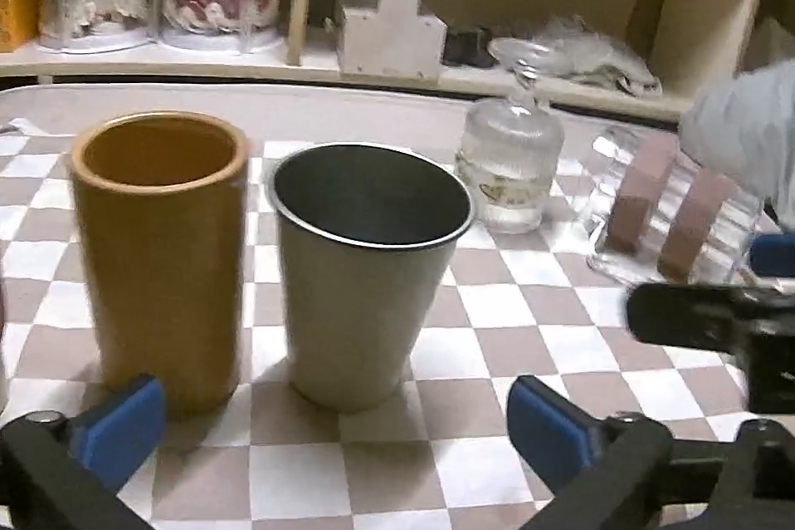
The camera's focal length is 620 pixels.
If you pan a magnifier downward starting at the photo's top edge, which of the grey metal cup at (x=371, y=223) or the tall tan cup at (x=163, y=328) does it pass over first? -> the grey metal cup
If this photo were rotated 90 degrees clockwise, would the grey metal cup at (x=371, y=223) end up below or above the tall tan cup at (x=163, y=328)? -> below
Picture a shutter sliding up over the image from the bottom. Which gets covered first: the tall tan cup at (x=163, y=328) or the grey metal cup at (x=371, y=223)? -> the tall tan cup
